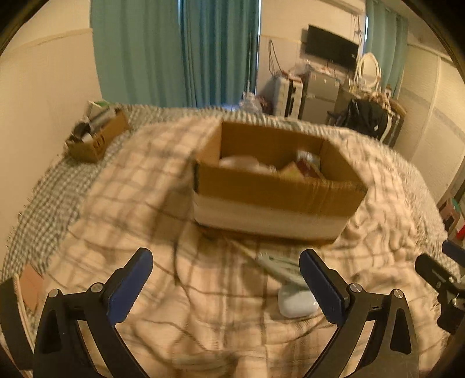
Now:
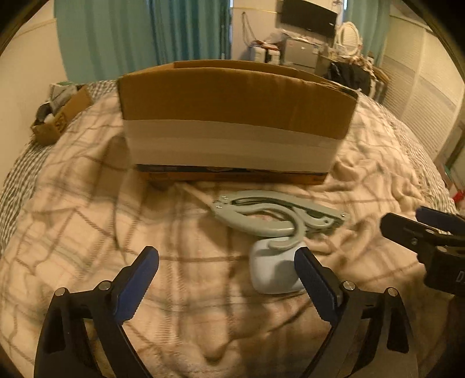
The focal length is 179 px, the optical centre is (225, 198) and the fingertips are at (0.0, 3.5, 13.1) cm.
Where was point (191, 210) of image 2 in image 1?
[238, 260]
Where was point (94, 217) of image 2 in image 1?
[157, 258]
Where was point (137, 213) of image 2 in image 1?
[194, 257]
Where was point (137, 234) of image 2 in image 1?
[194, 274]
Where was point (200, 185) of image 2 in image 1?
[245, 242]
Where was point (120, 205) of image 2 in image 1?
[180, 250]
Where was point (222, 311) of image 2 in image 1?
[258, 328]
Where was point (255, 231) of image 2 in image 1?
[283, 280]
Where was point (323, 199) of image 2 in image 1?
[331, 257]
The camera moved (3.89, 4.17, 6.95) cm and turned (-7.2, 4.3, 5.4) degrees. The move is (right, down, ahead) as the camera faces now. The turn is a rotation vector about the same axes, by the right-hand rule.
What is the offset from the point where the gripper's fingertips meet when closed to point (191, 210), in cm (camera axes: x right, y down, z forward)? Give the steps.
Same point in image 1: (238, 260)
Lens distortion: small
With the camera's turn undone = (238, 260) rotated by (7.2, -4.3, -5.4) degrees = (229, 235)
Parallax in x = 229 − 191 = 38 px
Pixels from centre = 229 − 225 = 4 px
Depth = (focal length × move right − pixels from centre × move ahead) / parallax = (179 × 3.89 − 4 × 6.95) / 38 = (696.31 − 27.8) / 38 = 668.51 / 38 = 17.6 cm
Right of the camera = (x − centre x) × depth / focal length = (191 − 225) × 17.6 / 179 = -3.3 cm
Down from the camera = (y − centre y) × depth / focal length = (210 − 198) × 17.6 / 179 = 1.2 cm
From the fingertips = (right, down, depth) − fingertips = (-3.3, 1.2, 17.6) − (0.0, 3.5, 13.1) = (-3.3, -2.3, 4.5) cm
Between the fingers? no
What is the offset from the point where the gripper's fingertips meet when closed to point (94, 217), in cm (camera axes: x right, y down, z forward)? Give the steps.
Same point in image 1: (157, 258)
Lens distortion: too large to triangulate
Depth by eye ≈ 15.4 cm
Right of the camera ≈ -14.1 cm
Down from the camera ≈ 2.1 cm
From the fingertips = (right, down, depth) − fingertips = (-14.1, 2.1, 15.4) − (0.0, 3.5, 13.1) = (-14.1, -1.4, 2.3) cm
Between the fingers? no
